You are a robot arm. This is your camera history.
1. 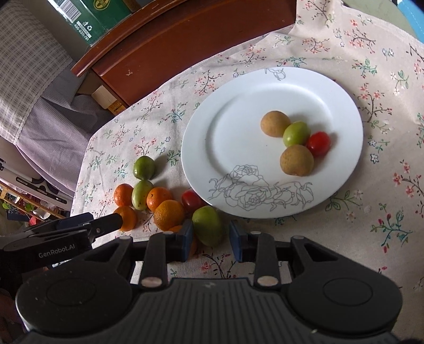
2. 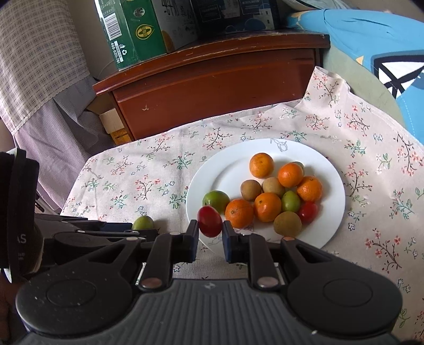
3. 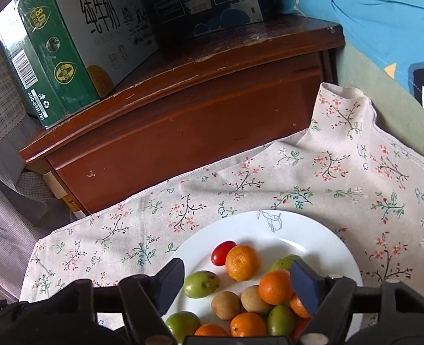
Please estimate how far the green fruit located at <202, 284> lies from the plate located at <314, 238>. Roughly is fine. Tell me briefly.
They're about 12 cm apart.
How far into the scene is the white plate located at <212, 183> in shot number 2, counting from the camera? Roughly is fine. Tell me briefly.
The depth is 27 cm.
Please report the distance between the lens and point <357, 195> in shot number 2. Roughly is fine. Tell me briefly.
I'd say 20 cm.
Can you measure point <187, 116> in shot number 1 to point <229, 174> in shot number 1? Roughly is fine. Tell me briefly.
Around 13 cm, point to point.
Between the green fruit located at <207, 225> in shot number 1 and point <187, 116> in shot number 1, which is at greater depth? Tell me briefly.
Point <187, 116> in shot number 1 is deeper.
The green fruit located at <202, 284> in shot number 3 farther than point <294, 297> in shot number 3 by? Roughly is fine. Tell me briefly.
That's about 4 cm.
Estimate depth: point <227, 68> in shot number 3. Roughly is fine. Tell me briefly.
Roughly 30 cm.
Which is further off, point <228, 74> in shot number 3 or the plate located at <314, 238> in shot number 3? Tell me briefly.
Farther: point <228, 74> in shot number 3
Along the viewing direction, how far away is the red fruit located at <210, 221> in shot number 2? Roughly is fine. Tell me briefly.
That's 14 cm.
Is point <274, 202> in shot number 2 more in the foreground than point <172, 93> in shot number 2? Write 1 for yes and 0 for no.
1
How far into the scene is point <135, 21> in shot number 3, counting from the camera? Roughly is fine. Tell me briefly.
It's 44 cm away.
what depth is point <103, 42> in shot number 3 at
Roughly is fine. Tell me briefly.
About 33 cm.
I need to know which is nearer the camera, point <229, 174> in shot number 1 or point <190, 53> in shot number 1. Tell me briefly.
The closer one is point <229, 174> in shot number 1.
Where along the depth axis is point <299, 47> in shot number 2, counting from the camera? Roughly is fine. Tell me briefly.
Roughly 28 cm from the viewpoint.
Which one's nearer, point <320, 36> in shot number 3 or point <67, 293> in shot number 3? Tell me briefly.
Looks like point <67, 293> in shot number 3.
